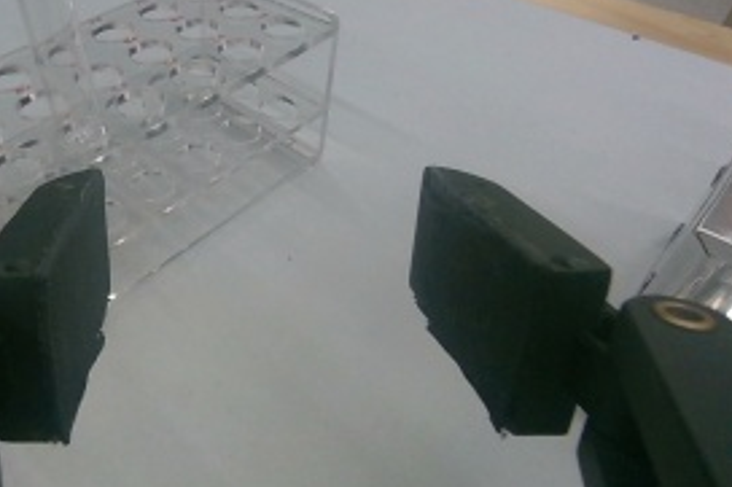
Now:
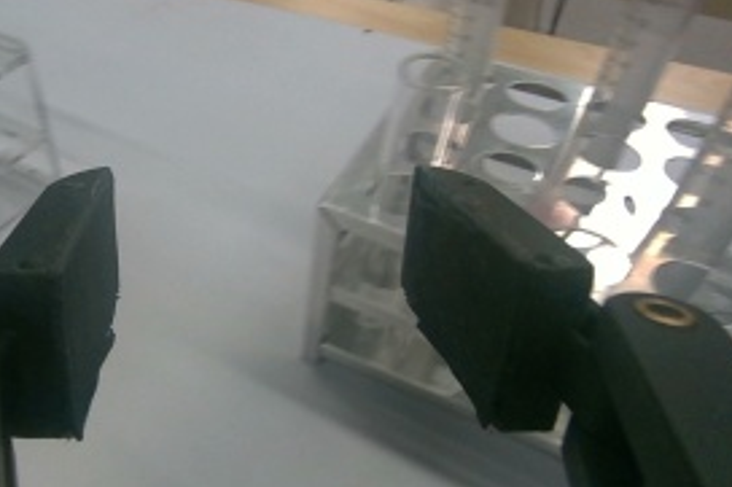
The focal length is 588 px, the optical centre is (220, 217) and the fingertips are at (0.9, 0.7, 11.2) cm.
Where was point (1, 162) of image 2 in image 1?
[281, 130]
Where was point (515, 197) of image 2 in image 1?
out of view
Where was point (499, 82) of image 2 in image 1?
out of view
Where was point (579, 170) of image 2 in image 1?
out of view
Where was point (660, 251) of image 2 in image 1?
out of view
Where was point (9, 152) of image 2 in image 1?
[287, 120]
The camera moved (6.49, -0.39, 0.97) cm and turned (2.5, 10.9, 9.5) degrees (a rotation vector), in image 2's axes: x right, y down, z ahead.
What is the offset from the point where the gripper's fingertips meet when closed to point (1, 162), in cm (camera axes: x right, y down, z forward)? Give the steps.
Match in image 1: (281, 130)
Lens distortion: small
Corrected for the turn = (281, 130) rotated by (-2.5, -10.9, -9.5) degrees = (156, 156)
Parallax in x = 156 - 1 = 155 px
Pixels from centre = 156 - 220 = -64 px
Depth = (focal length × move right - pixels from centre × move ahead) / parallax = (588 × 6.49 - (-64) × 0.97) / 155 = (3816.12 - (-62.08)) / 155 = 3878.2 / 155 = 25.0 cm
Right of the camera = (x - centre x) × depth / focal length = (1 - 220) × 25.0 / 588 = -9.3 cm
Down from the camera = (y - centre y) × depth / focal length = (162 - 217) × 25.0 / 588 = -2.3 cm
Offset = (right, down, depth) - fingertips = (-9.3, -2.3, 25.0) - (0.9, 0.7, 11.2) = (-10.2, -3.0, 13.8) cm
Between the fingers? no
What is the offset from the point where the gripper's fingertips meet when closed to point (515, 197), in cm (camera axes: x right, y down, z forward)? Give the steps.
Match in image 1: out of view, so can't triangulate
Depth by eye ≈ 15.6 cm
Right of the camera = (x - centre x) × depth / focal length = (515 - 220) × 15.6 / 588 = 7.8 cm
Down from the camera = (y - centre y) × depth / focal length = (197 - 217) × 15.6 / 588 = -0.5 cm
Offset = (right, down, depth) - fingertips = (7.8, -0.5, 15.6) - (0.9, 0.7, 11.2) = (6.9, -1.2, 4.4) cm
Between the fingers? no
